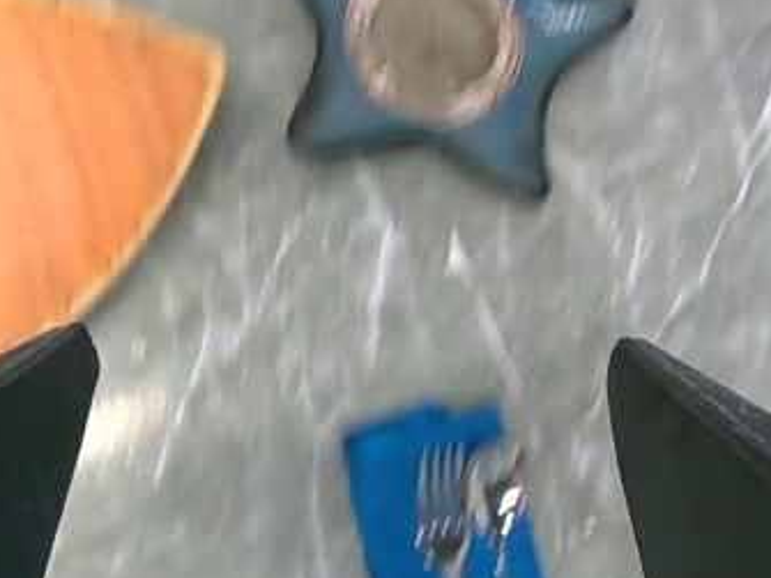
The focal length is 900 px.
**Report the distance the silver fork at x=445, y=533 lies ahead of the fingertips along the gripper's heading.**
Estimated 9.8 centimetres.

**side-to-side offset of the spoon at x=495, y=498 from fingertips**
Best guess: 6.3 centimetres right.

**7 centimetres forward along the gripper axis — would that still leave it short of the spoon at x=495, y=498?**
Yes.

**Does the dark blue star dish at x=449, y=26 lie closer than 20 centimetres to the tips of the claw?**
No.

**In the photo, does the silver fork at x=445, y=533 appear to the left of the hand?**
No.

